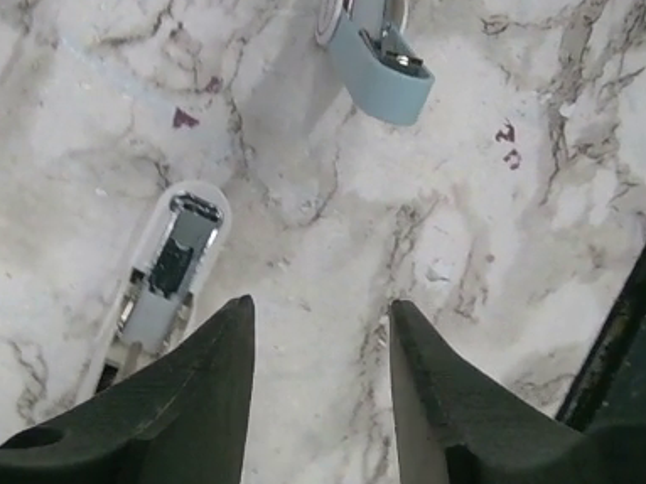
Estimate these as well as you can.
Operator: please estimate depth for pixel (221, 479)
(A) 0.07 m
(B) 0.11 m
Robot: (B)
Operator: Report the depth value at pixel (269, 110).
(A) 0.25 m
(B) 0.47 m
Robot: (A)
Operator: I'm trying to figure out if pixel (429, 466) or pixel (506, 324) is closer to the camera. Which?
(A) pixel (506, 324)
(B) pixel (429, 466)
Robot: (B)
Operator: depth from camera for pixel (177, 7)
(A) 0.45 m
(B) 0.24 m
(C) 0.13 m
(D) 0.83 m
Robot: (B)
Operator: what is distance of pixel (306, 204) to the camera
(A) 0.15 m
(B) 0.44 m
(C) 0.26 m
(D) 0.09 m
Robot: (C)
